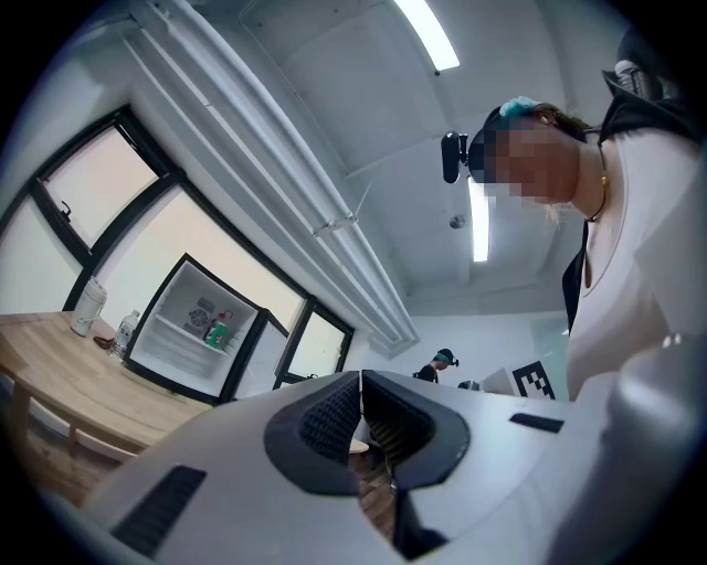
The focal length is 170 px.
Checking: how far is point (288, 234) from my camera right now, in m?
1.33 m
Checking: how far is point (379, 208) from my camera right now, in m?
2.29 m
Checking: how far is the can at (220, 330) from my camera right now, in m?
0.60 m
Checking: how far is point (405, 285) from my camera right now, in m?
3.49 m
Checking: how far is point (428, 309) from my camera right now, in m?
3.05 m
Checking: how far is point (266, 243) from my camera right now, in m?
1.25 m
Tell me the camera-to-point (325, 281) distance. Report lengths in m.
1.66 m
